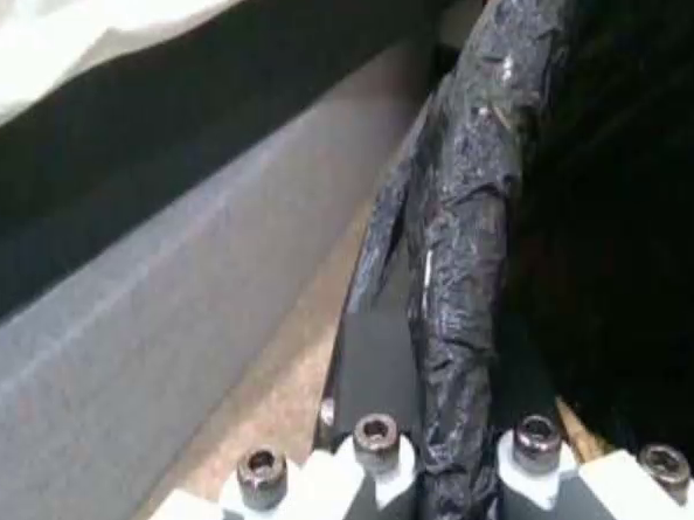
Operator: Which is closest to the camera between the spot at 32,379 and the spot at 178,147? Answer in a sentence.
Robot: Comparing how far the spot at 32,379 and the spot at 178,147 are from the camera, the nearer is the spot at 32,379.
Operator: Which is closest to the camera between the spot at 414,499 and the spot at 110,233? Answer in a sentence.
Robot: Comparing how far the spot at 414,499 and the spot at 110,233 are from the camera, the nearer is the spot at 414,499.
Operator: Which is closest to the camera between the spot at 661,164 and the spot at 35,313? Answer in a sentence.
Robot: Comparing how far the spot at 661,164 and the spot at 35,313 are from the camera, the nearer is the spot at 661,164.
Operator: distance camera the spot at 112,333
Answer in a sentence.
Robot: The distance from the camera to the spot at 112,333 is 0.443m.
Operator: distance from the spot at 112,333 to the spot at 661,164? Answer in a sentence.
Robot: The spot at 112,333 and the spot at 661,164 sit about 0.386m from each other.
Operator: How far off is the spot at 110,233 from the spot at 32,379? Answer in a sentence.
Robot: The Euclidean distance from the spot at 32,379 to the spot at 110,233 measures 0.096m.
